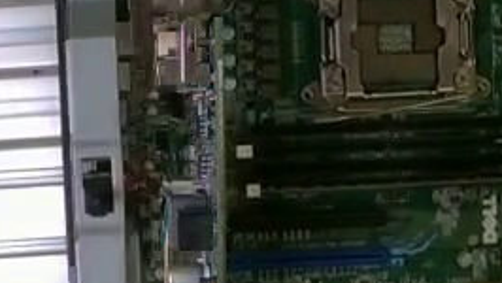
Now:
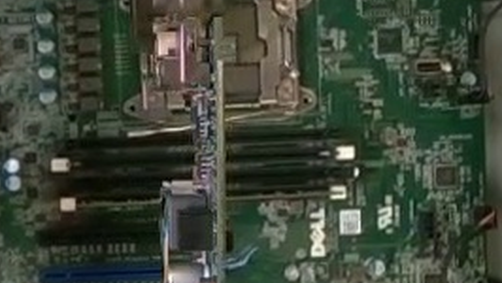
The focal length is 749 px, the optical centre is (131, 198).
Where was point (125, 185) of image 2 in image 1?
[298, 173]
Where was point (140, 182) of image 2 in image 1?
[313, 169]
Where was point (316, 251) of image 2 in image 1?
[488, 238]
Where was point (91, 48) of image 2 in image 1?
[270, 35]
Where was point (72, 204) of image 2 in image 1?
[258, 190]
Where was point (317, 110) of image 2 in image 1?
[491, 98]
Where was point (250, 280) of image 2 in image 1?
[423, 266]
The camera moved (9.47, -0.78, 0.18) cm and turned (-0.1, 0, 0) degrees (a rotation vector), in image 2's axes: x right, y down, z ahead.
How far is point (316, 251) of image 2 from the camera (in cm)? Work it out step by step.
In image 1: (488, 238)
Lens distortion: small
Without the rotation = (488, 238) rotated by (0.1, 0, 0) degrees = (488, 237)
Shift in x = 488 − 316 = 172 px
Pixels from centre = 488 − 131 = 357 px
Depth = (focal length × move right − pixels from centre × move ahead) / shift = (749 × 9.47 − 357 × 0.18) / 172 = (7093.03 − 64.26) / 172 = 7028.77 / 172 = 40.9 cm
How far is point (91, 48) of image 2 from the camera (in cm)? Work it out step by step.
In image 1: (270, 35)
Lens distortion: small
Without the rotation = (270, 35) rotated by (0.1, 0, 0) degrees = (270, 34)
Shift in x = 270 − 91 = 179 px
Pixels from centre = 270 − 131 = 139 px
Depth = (focal length × move right − pixels from centre × move ahead) / shift = (749 × 9.47 − 139 × 0.18) / 179 = (7093.03 − 25.02) / 179 = 7068.01 / 179 = 39.5 cm
